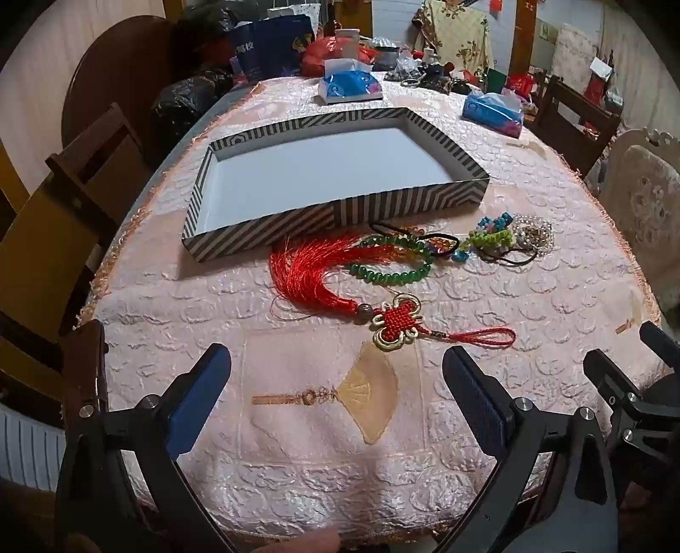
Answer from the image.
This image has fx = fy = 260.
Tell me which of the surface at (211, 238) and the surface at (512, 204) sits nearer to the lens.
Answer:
The surface at (211, 238).
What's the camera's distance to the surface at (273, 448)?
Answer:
14.8 cm.
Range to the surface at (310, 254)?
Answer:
23.2 cm.
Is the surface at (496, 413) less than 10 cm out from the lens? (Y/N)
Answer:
Y.
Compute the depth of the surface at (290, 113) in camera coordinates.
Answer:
46.3 cm.
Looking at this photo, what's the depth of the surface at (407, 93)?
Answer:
53.0 cm.
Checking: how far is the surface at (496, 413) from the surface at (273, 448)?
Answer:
14.6 cm.
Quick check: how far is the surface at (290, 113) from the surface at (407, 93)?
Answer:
31.2 cm.
